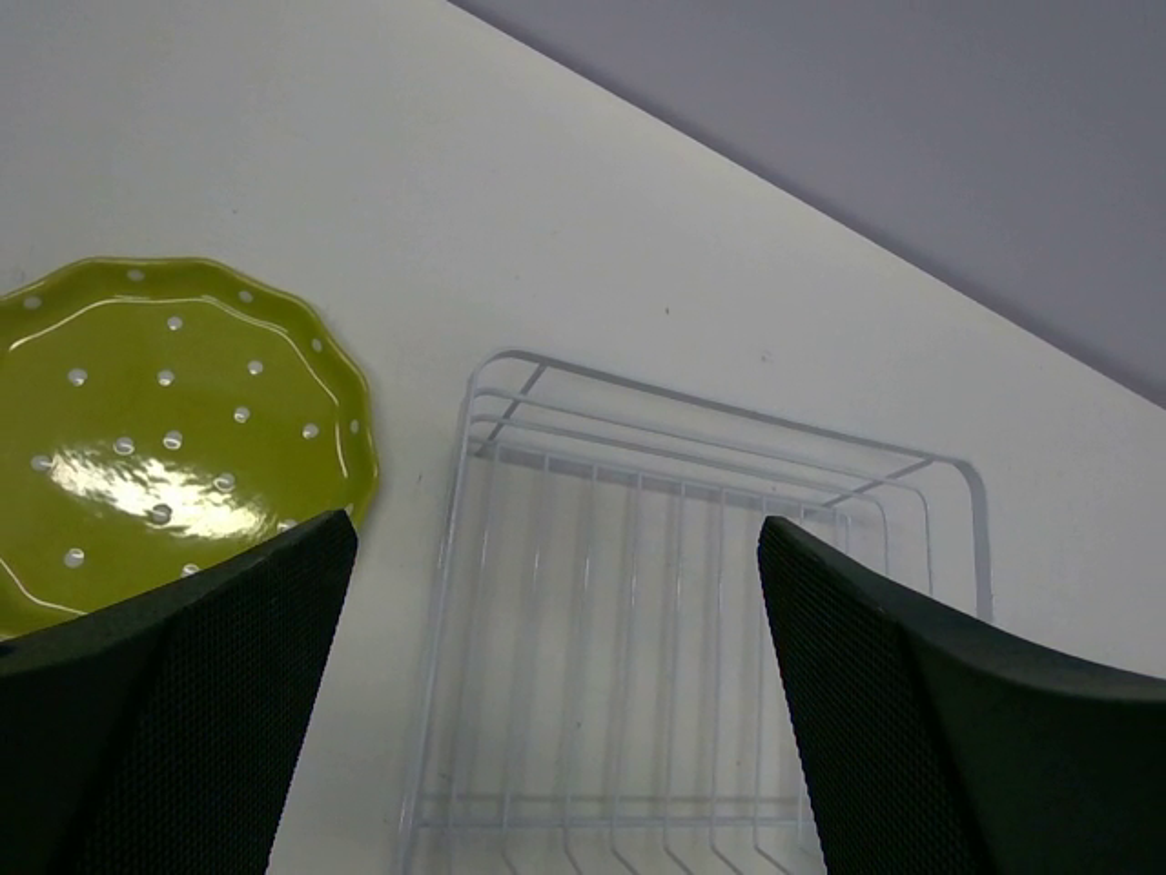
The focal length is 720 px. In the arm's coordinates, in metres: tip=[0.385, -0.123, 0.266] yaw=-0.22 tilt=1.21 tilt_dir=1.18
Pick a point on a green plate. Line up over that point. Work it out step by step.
Green plate: pixel (188, 414)
Going straight down, the gripper lands at: (377, 600)
Offset right in the picture: about -0.100 m
Offset up in the picture: about 0.084 m
Picture right, in the arm's axes = (cos(yaw), sin(yaw)) = (cos(-0.22), sin(-0.22)) = (0.976, -0.218)
Picture up, in the arm's axes = (-sin(yaw), cos(yaw)) = (0.218, 0.976)
Move = offset right * picture right + offset up * picture up = -0.100 * (0.976, -0.218) + 0.084 * (0.218, 0.976) = (-0.079, 0.104) m
Goal = tip + move = (0.385, -0.123) + (-0.079, 0.104) = (0.306, -0.019) m
Distance to move = sqrt((-0.079)^2 + 0.104^2) = 0.131 m
Already lined up (within 0.02 m)? 0.131 >= 0.02, so no
